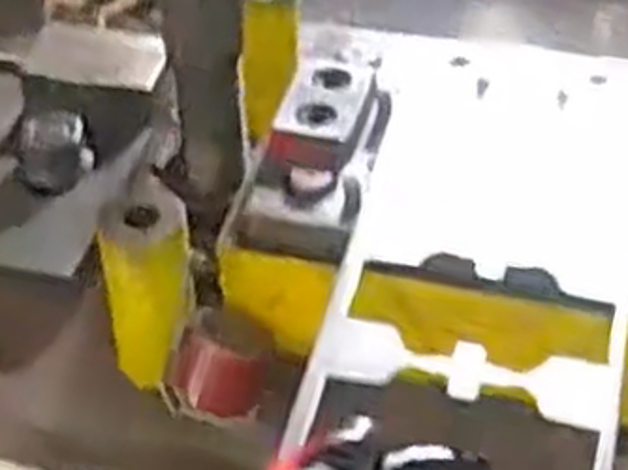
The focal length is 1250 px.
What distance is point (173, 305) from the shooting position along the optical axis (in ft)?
1.87

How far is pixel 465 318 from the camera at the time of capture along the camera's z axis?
57.7 centimetres

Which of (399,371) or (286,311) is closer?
(399,371)

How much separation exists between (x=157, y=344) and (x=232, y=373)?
0.04 meters

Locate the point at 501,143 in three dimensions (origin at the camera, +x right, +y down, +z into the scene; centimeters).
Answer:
(8.8, -4.3, 60.5)

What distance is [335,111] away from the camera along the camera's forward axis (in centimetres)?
60.4

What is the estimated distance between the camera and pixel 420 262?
546 millimetres

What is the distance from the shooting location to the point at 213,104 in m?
0.62

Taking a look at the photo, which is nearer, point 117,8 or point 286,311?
point 286,311

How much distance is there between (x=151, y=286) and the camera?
1.864 ft

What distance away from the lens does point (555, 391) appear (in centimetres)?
48.8

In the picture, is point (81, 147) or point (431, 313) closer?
point (431, 313)

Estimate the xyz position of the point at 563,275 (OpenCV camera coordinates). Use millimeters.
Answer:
(105, 17, 539)

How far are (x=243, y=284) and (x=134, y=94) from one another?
16.6cm

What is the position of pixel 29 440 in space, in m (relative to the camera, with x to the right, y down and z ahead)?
(-0.142, 0.103, 0.613)

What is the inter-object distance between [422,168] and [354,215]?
46 mm

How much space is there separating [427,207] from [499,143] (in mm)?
60

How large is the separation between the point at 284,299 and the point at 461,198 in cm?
9.4

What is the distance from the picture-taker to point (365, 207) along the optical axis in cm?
56.9

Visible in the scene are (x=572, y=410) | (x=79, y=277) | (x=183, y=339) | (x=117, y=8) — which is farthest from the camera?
(x=117, y=8)

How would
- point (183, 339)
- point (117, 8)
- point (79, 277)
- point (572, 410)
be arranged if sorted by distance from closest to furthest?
point (572, 410) < point (183, 339) < point (79, 277) < point (117, 8)

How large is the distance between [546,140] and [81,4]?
341 millimetres

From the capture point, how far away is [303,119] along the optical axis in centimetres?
60.2
